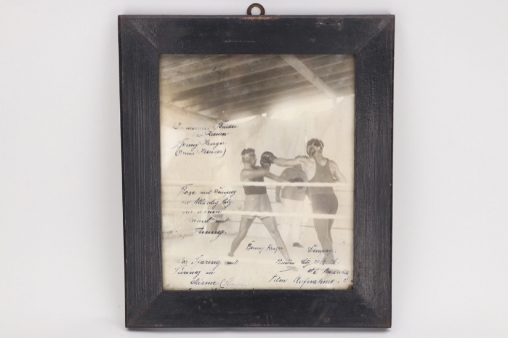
1. Where along the depth axis is the dark painted frame @ (x=149, y=172), counting from the camera?
A. 74.2 cm
B. 112.8 cm
A.
2. depth of the black and white photograph @ (x=256, y=172)
A. 44.8 cm
B. 74.8 cm
B.
3. Quick one: depth of point (x=6, y=68)?
A. 76.1 cm
B. 116.9 cm
C. 179.6 cm
A.
4. What's the distance from my viewpoint to point (x=250, y=71)?
A. 74.1 cm
B. 771.5 cm
C. 161.8 cm
D. 353.3 cm
A.
5. Measure the straight-line distance from the dark painted frame @ (x=149, y=172) to the black and white photograph @ (x=256, y=172).
A. 3.9 cm
B. 6.4 cm
C. 2.4 cm
D. 10.5 cm
D.
6. depth from camera for point (x=413, y=284)
A. 9.4 cm
B. 38.0 cm
C. 18.9 cm
D. 76.7 cm
D.
7. So how far away from us is point (x=269, y=198) in this picture?
A. 112.7 cm
B. 74.7 cm
C. 49.6 cm
D. 169.9 cm
B.
